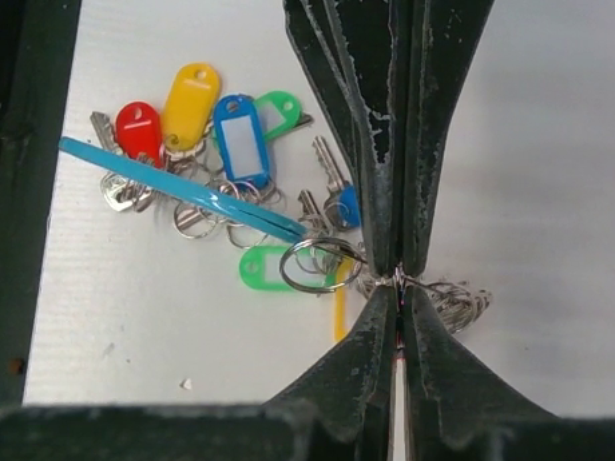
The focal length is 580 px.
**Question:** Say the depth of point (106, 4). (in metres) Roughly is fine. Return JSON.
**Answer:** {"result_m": 0.32}

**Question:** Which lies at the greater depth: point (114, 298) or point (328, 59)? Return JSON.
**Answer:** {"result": "point (114, 298)"}

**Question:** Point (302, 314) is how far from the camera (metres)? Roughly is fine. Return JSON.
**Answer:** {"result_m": 0.29}

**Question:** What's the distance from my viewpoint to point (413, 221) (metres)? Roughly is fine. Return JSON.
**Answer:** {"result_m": 0.13}

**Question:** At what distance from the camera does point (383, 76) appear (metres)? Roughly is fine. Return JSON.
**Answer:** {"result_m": 0.12}

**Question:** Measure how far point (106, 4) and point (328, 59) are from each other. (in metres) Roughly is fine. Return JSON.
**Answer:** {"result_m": 0.21}

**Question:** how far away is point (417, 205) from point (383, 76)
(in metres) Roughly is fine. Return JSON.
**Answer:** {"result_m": 0.03}

